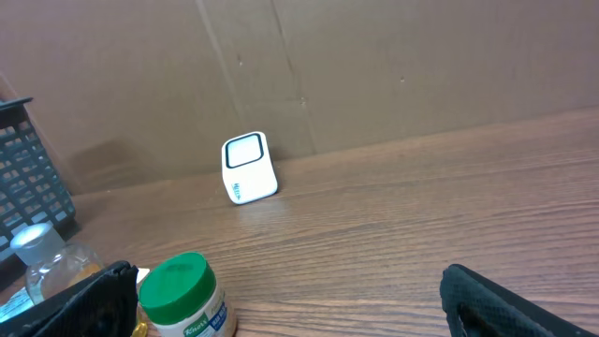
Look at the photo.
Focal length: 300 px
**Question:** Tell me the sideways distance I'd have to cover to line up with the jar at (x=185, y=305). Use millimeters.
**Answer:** left by 95

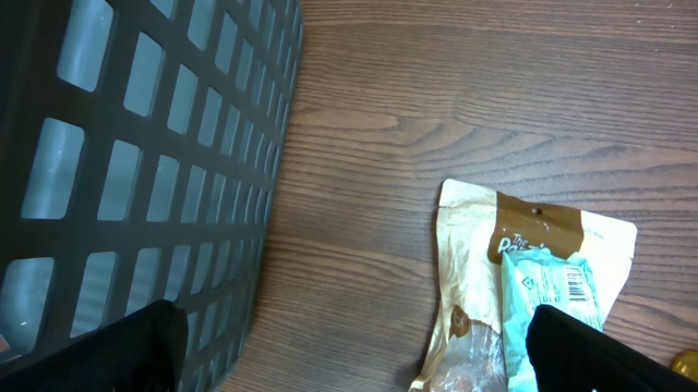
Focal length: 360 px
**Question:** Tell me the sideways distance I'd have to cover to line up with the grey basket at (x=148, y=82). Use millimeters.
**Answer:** left by 68

